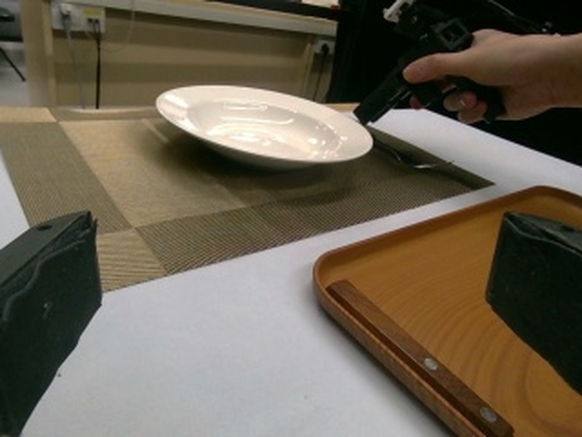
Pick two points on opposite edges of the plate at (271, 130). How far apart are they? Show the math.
True size ≈ 19.9 cm
Edges: (157, 105), (367, 151)
Apparent size = √((367 − 157)² + (151 − 105)²) = 215 px
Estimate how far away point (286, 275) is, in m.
0.238
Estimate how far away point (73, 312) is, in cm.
8.0
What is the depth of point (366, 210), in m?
0.334
